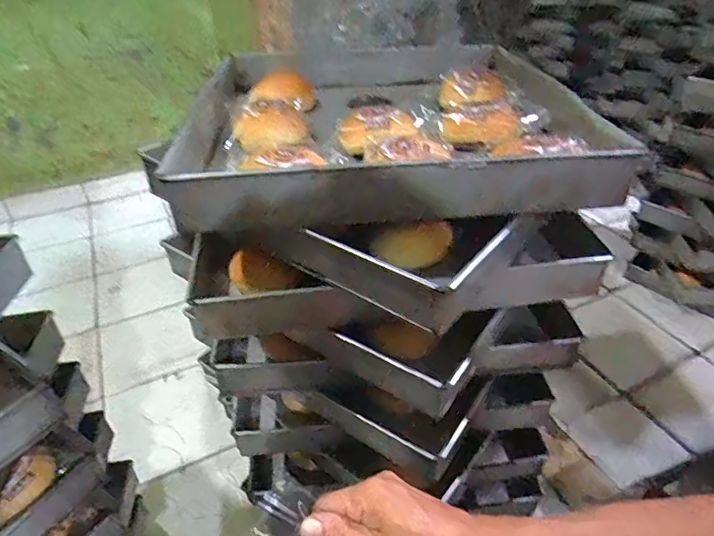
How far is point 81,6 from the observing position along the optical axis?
1.76 m

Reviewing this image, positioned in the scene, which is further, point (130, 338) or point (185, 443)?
point (130, 338)

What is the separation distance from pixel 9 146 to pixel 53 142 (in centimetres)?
15.2

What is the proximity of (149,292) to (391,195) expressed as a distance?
4.820ft

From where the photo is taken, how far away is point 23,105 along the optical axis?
1842 mm

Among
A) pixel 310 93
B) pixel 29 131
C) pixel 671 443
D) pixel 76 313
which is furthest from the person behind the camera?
pixel 29 131

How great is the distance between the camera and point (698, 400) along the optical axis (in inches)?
48.33

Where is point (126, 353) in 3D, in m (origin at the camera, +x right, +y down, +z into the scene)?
(-0.729, 0.271, 1.525)

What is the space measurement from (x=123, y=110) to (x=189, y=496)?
1.58m

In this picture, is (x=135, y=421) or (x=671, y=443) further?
(x=135, y=421)

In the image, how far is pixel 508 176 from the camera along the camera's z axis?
474mm

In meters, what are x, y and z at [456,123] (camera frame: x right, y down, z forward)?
(0.122, -0.178, 0.593)

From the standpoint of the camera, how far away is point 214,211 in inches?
18.53

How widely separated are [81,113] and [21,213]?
0.50 metres

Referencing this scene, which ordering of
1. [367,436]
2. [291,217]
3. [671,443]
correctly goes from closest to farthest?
[291,217]
[367,436]
[671,443]

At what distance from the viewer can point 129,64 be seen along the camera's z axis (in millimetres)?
1933

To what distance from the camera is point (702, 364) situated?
51.22 inches

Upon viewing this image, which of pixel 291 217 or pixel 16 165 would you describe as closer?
pixel 291 217

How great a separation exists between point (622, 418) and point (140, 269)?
1603 millimetres

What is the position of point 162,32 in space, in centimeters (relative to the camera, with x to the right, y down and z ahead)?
(-78.1, -94.5, 193.7)

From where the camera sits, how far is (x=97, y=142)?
200.9cm

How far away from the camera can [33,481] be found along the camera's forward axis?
1.769 ft

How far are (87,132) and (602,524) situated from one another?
86.45 inches
